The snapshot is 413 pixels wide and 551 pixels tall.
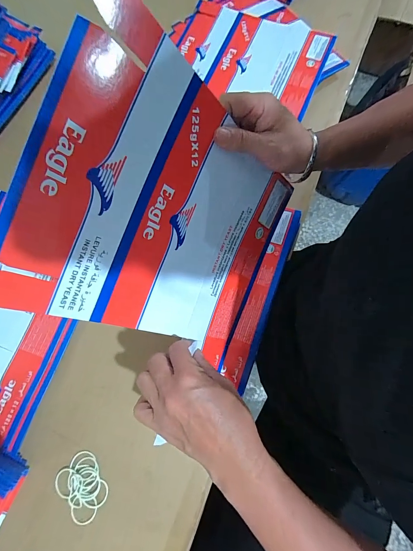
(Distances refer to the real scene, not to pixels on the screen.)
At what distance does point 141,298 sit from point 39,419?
0.260 m

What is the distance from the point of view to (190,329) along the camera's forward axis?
1.013 feet

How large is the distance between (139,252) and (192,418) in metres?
0.155

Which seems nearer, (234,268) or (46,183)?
(46,183)

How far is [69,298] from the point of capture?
208mm

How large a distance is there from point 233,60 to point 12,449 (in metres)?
0.770

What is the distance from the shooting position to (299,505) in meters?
0.221

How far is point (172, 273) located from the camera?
0.275 meters

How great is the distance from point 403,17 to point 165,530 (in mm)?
1843

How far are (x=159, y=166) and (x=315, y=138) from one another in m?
0.180

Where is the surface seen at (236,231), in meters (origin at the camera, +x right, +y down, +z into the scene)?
(0.035, -0.054, 0.323)

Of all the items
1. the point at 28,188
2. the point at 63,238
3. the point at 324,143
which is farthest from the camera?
the point at 324,143

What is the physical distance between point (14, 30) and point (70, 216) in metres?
0.483

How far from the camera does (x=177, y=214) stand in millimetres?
257

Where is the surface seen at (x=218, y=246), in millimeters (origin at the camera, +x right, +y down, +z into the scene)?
(12, -35, 311)

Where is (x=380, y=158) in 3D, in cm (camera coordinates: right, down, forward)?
(20.5, -14.1, 33.1)

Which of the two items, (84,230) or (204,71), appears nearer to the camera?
(84,230)

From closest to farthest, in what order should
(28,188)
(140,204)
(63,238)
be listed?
1. (28,188)
2. (63,238)
3. (140,204)

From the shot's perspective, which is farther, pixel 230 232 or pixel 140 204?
pixel 230 232

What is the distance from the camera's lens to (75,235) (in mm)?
197

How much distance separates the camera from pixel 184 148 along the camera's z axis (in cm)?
24.1

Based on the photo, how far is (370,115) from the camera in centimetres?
31.3

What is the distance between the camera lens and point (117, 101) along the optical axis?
187 mm
